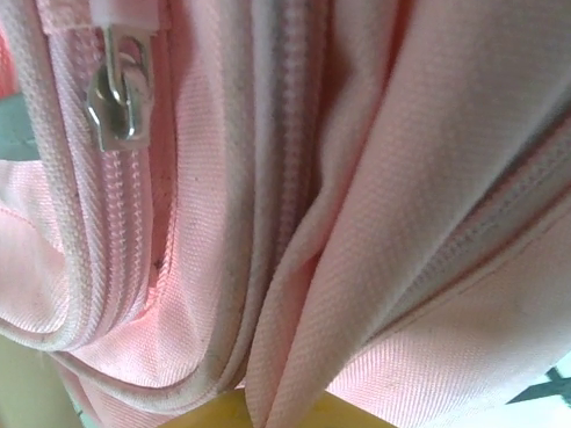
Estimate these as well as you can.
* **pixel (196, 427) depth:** 0.070 m
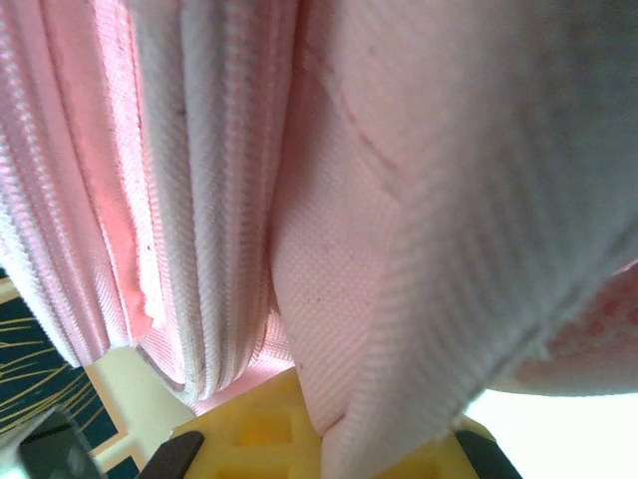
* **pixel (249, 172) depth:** 0.072 m
